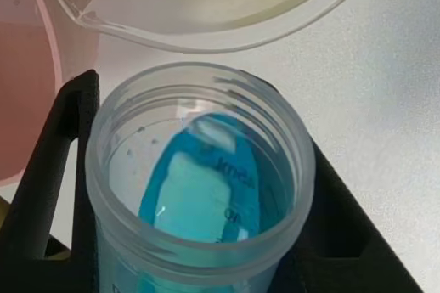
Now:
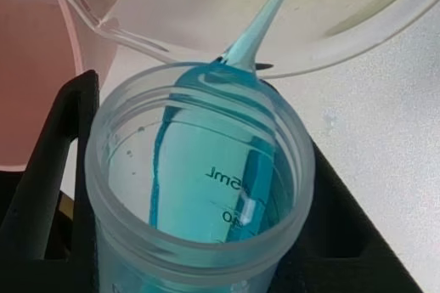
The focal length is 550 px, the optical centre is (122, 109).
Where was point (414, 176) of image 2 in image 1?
[378, 188]
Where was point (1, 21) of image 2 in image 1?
out of view
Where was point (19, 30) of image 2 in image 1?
out of view
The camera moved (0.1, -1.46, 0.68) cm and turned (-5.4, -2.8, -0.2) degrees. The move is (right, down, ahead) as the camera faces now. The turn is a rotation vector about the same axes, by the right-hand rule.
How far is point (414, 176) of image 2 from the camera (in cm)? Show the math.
Match in image 1: (378, 188)
Lens distortion: small
With the camera's turn undone = (378, 188) rotated by (5.4, 2.8, 0.2) degrees = (409, 138)
Disparity in y = 138 - 176 = -38 px
Pixels from centre = 138 - 109 = 29 px
Depth = (focal length · move down - pixels from centre · move ahead) / disparity = (550 · (-1.46) - 29 · 0.68) / (-38) = (-803 - 19.72) / (-38) = -822.72 / (-38) = 21.7 cm
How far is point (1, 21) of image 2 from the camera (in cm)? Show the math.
Match in image 1: out of view, so can't triangulate
Depth ≈ 26.3 cm
